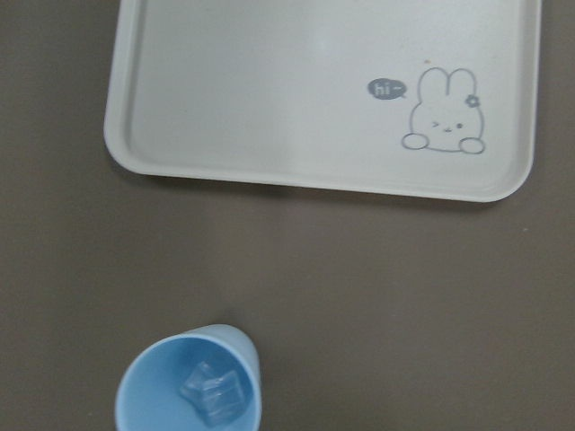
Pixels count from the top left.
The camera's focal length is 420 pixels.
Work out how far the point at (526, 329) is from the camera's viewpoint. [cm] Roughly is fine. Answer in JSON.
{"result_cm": 30}
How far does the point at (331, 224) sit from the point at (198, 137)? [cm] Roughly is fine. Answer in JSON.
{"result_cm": 12}
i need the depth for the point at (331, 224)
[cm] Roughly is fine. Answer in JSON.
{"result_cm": 31}
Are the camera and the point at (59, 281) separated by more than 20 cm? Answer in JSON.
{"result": true}
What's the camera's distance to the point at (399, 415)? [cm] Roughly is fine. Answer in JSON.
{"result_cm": 29}
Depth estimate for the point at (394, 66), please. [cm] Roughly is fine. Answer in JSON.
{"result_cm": 31}
